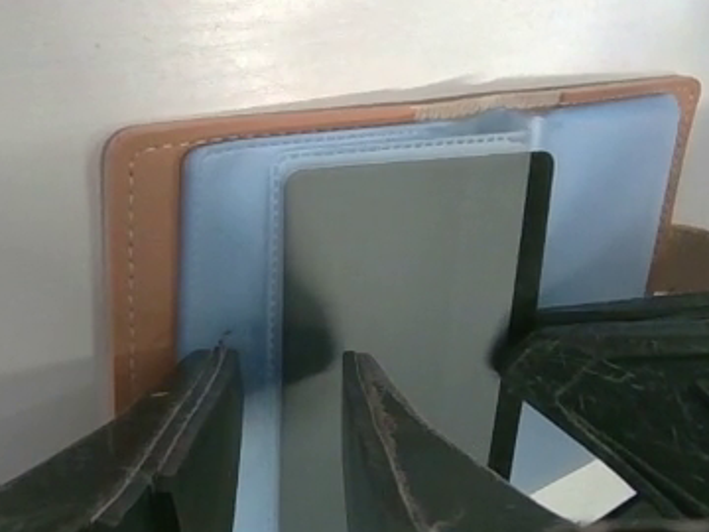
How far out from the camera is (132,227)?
134 millimetres

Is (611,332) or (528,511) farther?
(611,332)

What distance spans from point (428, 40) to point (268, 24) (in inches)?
1.42

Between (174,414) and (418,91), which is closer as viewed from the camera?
(174,414)

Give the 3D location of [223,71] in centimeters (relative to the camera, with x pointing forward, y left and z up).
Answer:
(13.5, 2.1, 3.1)

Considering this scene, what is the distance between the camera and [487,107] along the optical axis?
17.4 cm

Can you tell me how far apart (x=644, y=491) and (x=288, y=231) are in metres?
0.089

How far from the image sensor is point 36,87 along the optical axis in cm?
11.7

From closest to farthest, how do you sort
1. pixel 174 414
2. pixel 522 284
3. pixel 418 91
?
1. pixel 174 414
2. pixel 418 91
3. pixel 522 284

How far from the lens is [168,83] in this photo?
13.0 centimetres

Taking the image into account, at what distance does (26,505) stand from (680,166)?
197mm

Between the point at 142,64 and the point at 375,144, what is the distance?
0.148 ft

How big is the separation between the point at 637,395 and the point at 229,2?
10.5cm

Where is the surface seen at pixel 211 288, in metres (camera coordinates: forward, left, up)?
(0.145, 0.025, -0.004)

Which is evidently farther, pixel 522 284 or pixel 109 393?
pixel 522 284

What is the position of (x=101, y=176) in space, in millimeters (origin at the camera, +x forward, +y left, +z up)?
(129, 39, 14)

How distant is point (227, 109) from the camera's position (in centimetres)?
13.8

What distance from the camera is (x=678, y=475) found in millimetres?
169

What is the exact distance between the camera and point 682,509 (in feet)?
0.558

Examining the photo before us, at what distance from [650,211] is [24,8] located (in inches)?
6.19

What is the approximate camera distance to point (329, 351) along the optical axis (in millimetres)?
163

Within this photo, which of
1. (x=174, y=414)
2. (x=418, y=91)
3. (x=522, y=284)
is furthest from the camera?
(x=522, y=284)

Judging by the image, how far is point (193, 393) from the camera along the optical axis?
0.115m
